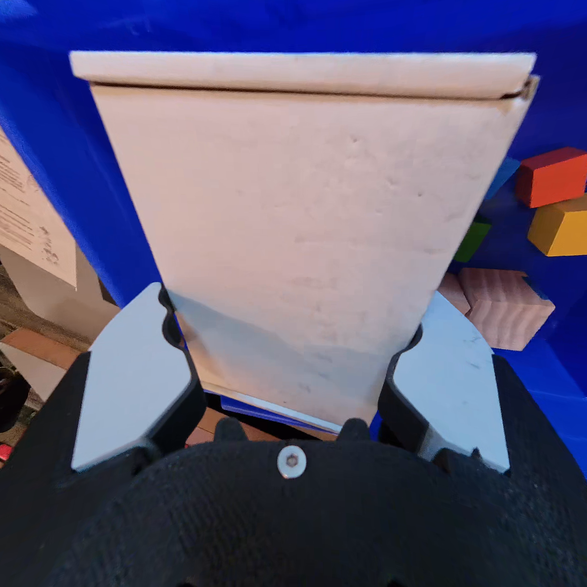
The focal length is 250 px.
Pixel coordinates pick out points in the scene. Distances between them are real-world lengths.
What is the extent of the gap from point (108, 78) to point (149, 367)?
0.078 meters

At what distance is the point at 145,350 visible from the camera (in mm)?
80

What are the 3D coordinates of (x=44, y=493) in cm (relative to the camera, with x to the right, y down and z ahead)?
(-4.9, 3.9, 4.8)

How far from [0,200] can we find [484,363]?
427 millimetres

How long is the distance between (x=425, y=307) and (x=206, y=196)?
77mm

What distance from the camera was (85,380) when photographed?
2.76 inches

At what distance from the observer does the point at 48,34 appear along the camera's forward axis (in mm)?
83

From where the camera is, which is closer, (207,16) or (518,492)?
(518,492)

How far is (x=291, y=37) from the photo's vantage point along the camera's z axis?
0.101 meters

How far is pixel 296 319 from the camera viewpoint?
97 mm

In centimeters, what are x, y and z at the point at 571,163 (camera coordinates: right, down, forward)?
(12.9, -6.1, 11.5)

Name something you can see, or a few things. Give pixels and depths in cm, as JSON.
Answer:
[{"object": "shut white mailer box", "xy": [301, 206], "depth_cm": 7.0}, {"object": "blue bin", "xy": [95, 159], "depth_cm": 11.4}, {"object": "printed sheet", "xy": [28, 216], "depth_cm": 26.3}]

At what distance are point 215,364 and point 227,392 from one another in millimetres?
27

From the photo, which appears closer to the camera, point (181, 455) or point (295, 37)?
point (181, 455)

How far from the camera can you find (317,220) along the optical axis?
2.81 inches

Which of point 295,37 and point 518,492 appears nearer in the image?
point 518,492

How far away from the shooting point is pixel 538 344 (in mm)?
192

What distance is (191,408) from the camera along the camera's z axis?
0.070m
